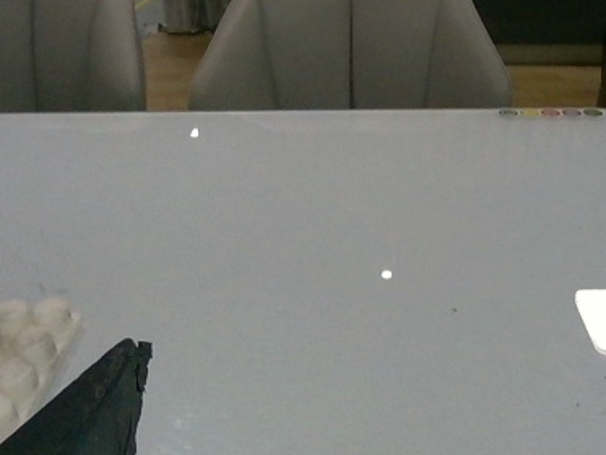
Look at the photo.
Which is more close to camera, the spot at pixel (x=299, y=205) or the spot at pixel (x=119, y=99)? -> the spot at pixel (x=299, y=205)
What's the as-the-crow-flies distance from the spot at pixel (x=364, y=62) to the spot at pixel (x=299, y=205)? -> 15.5 inches
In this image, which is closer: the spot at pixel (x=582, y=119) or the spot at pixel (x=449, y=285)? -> the spot at pixel (x=449, y=285)
